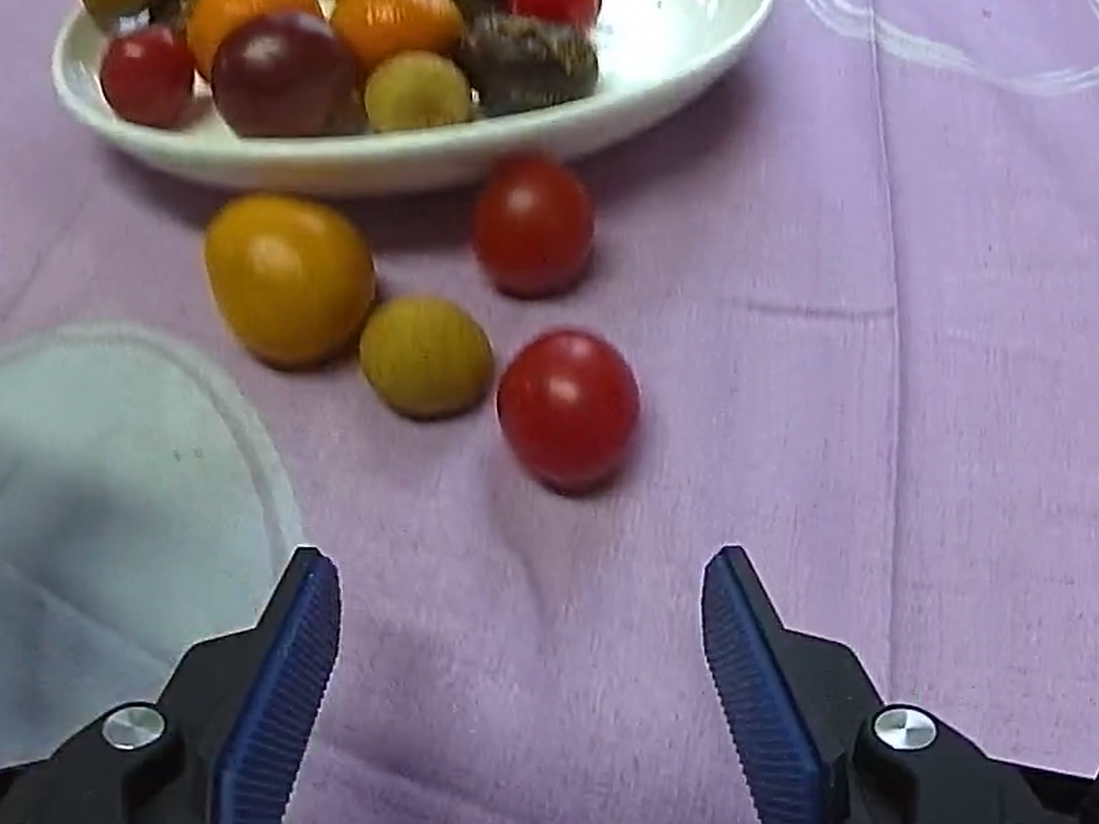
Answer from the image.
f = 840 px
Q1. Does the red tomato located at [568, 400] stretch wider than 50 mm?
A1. No.

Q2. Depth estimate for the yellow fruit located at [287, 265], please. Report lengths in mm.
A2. 179

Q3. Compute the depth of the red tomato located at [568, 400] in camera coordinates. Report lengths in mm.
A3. 159

